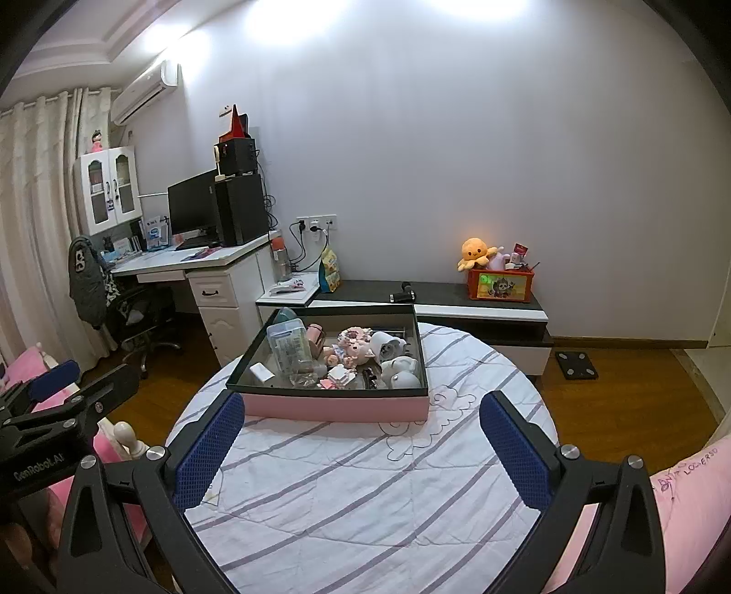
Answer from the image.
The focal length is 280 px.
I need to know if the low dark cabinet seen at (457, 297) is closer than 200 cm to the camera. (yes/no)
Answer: yes
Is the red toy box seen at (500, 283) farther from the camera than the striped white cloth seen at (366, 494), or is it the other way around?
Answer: The red toy box is farther.
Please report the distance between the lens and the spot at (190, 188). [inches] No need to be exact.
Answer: Approximately 57 in.
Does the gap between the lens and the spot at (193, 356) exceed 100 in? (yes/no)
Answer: no
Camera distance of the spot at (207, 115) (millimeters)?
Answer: Depth: 1339 mm.
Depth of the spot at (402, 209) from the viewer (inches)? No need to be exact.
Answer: Depth: 55 in.
